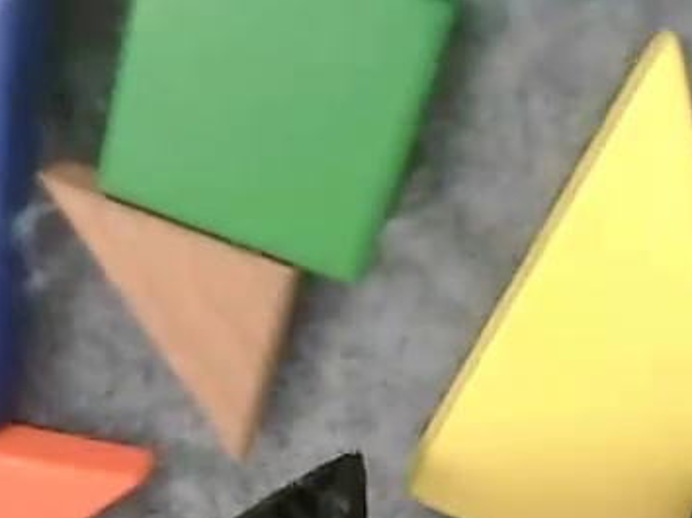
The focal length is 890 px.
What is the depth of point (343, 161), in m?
0.111
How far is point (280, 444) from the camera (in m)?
0.143
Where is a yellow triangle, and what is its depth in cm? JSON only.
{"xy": [614, 346], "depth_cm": 12.7}
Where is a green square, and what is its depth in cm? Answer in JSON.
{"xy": [272, 81], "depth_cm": 10.7}
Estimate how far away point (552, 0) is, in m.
0.108
